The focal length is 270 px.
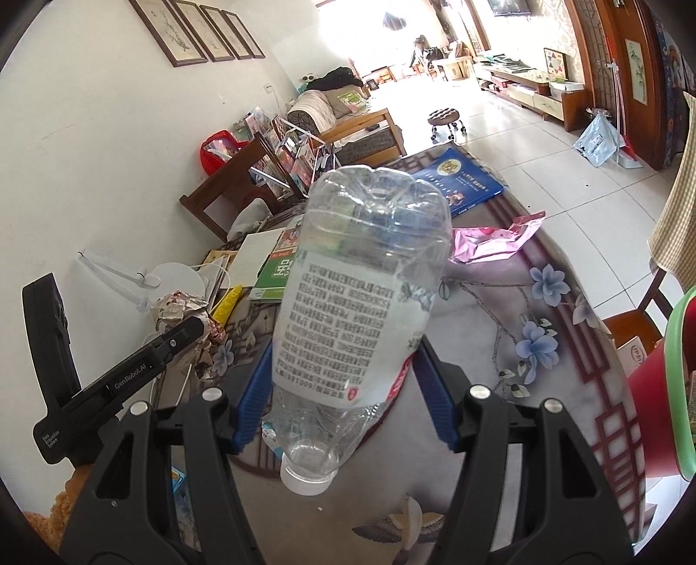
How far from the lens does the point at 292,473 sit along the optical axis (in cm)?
11.2

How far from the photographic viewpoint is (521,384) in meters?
0.225

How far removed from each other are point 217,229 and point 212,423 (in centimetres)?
98.7

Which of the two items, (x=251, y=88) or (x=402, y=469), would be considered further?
(x=251, y=88)

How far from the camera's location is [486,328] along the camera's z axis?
28.8cm

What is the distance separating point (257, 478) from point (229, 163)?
39.53 inches

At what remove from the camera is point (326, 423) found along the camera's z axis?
0.099 meters

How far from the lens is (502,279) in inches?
12.42

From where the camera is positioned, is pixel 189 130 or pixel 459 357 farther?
pixel 189 130

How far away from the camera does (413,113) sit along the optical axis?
2.934m

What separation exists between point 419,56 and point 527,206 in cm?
411.6

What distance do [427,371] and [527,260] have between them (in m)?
0.318

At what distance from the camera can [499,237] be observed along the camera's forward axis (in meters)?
0.311

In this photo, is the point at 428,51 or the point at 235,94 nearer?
the point at 235,94

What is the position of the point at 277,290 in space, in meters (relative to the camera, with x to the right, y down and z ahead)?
(-0.133, 0.035, 0.508)

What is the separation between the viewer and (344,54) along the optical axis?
2657 millimetres

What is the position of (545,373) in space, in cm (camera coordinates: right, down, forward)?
(21.7, 11.0, 21.6)

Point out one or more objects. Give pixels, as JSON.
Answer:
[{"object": "clear plastic bottle", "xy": [361, 313]}]
